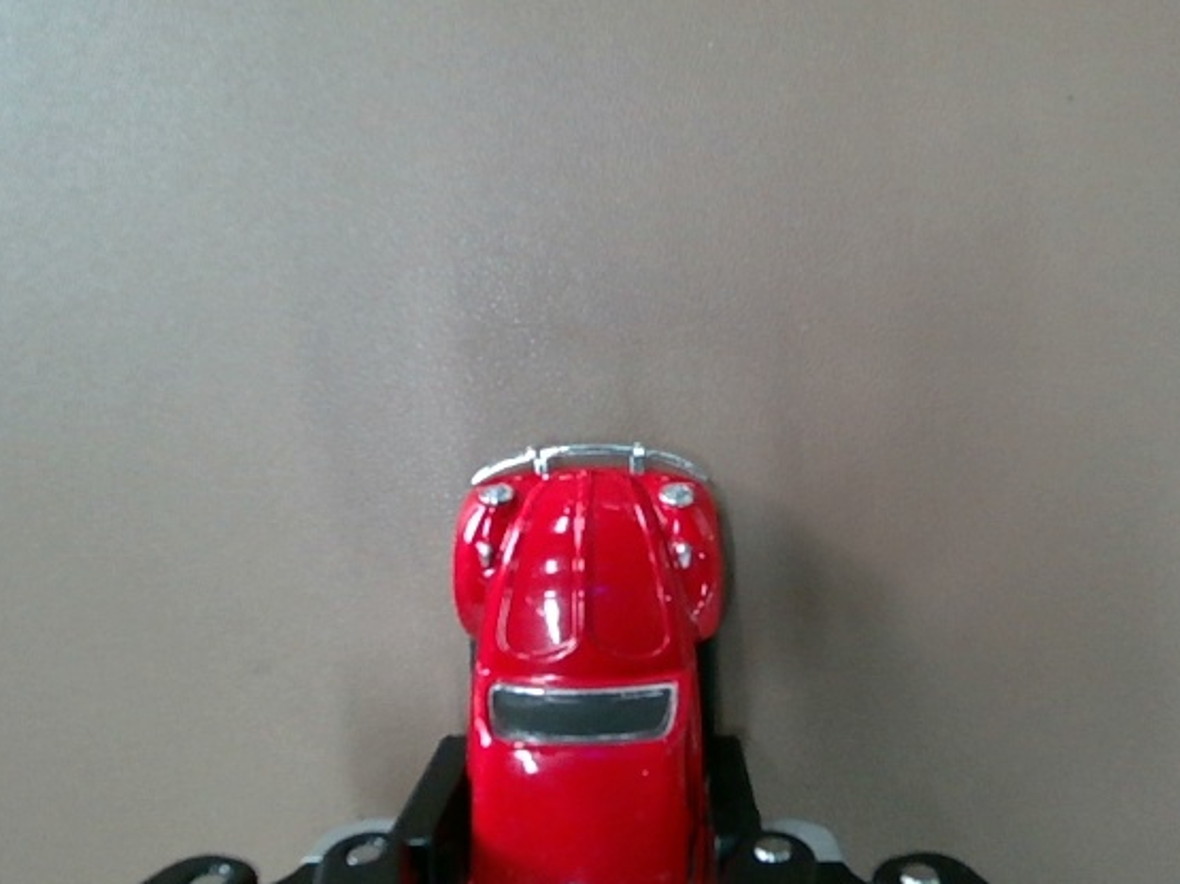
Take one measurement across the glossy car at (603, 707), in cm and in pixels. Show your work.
Actual span ~ 3.6 cm
Edges: (473, 707), (698, 707)
Span in the image = 698 - 473 = 225 px
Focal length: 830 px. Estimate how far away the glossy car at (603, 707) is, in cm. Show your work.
Distance = focal length * actual span / span in the image = 830 * 3.6 / 225 = 13.3 cm
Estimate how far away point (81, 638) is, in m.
0.165
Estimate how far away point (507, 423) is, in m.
0.159
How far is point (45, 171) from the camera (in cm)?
16.1
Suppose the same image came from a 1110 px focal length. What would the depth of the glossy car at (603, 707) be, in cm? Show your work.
Distance = focal length * actual span / span in the image = 1110 * 3.6 / 225 = 17.8 cm
